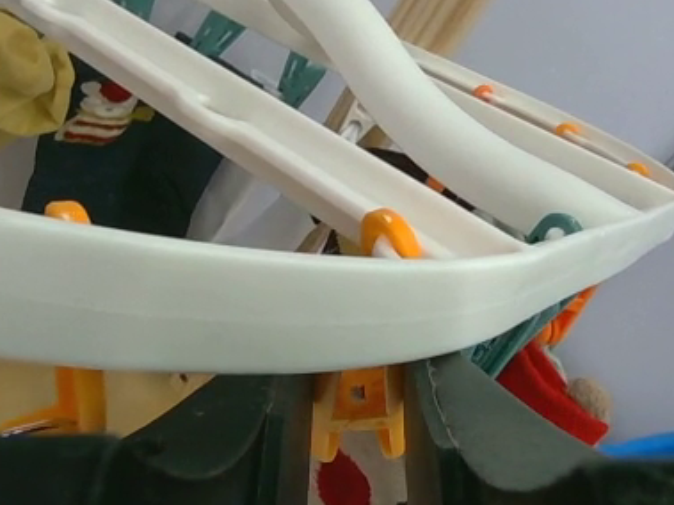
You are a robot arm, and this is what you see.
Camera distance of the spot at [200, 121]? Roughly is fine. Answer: Approximately 0.14 m
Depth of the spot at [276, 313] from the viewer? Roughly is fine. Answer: Approximately 0.09 m
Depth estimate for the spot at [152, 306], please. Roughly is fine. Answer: Approximately 0.08 m
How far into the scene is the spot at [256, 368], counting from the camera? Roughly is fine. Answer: Approximately 0.09 m
